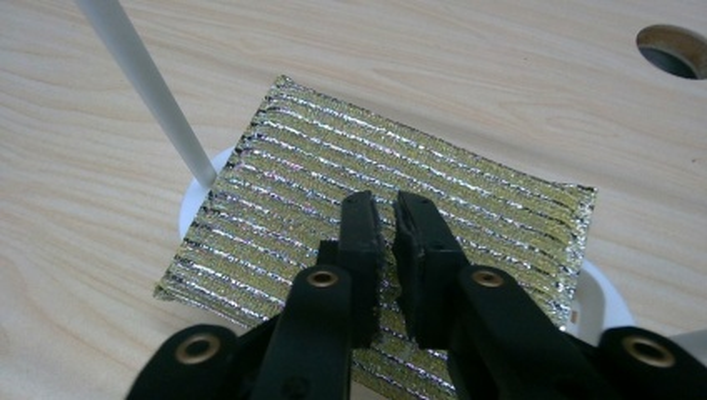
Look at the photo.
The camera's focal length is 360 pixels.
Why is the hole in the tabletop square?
It isn't square; it's round.

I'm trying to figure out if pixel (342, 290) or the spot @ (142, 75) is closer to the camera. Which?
pixel (342, 290)

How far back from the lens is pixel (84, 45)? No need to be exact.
22 centimetres

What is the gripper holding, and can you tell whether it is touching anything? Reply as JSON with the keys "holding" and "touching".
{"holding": null, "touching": "unclear"}

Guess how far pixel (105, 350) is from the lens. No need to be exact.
14 centimetres

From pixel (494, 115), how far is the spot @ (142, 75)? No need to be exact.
17 centimetres

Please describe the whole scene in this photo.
A black two-fingered gripper reaches over a shiny striped pad that looks like a scouring sponge. The pad lies over a white object on a table with a light wood-grain surface. A pale rod rises at the upper left, and there is a round hole in the table at the upper right.

